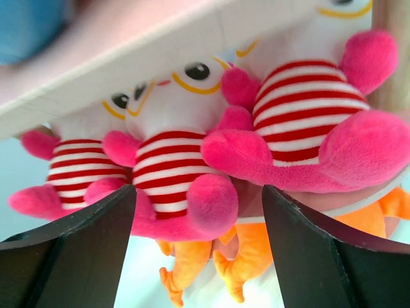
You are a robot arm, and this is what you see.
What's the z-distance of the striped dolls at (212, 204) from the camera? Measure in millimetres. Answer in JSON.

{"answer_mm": 166}

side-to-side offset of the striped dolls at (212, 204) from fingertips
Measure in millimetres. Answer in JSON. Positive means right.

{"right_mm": 9}

